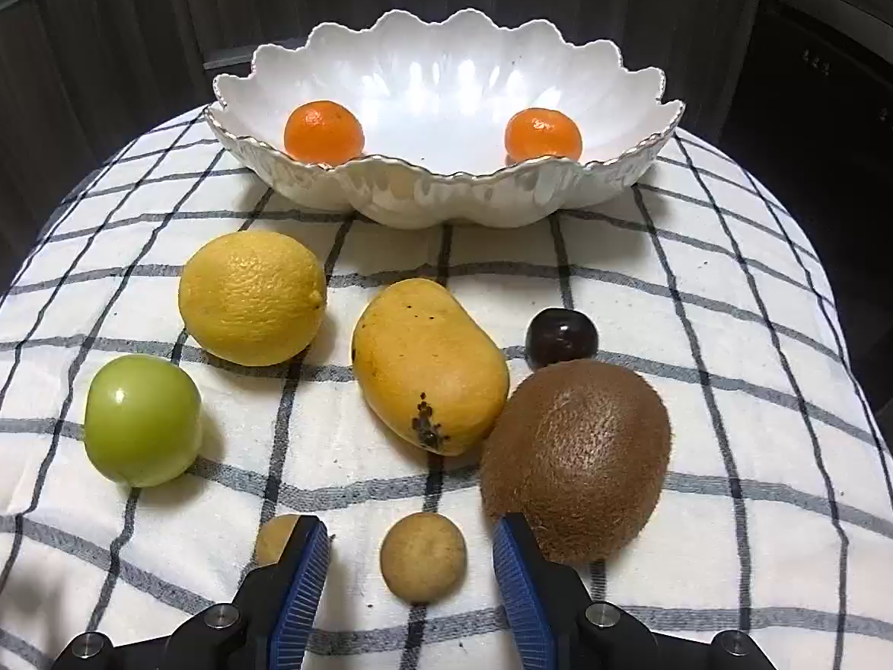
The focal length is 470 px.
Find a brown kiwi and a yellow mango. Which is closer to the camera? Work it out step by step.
Brown kiwi: at (577, 448), depth ≈ 11.8 cm
Yellow mango: at (429, 371), depth ≈ 14.5 cm
Compare the depths: 11.8 < 14.5
Closer to the camera: brown kiwi
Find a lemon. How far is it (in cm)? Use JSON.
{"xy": [251, 292], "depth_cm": 15.4}
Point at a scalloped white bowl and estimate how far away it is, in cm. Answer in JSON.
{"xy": [433, 94], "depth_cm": 31.6}
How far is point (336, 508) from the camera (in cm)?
15.7
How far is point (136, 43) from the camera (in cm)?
60.3
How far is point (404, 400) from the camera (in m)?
0.146
